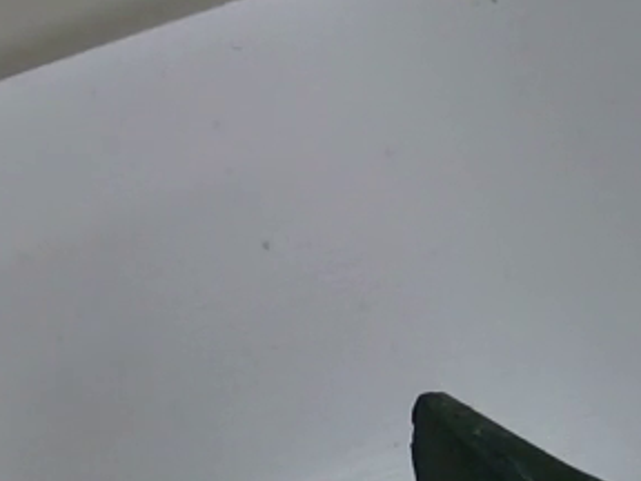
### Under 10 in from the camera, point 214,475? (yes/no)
no

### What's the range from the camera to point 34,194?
485 mm

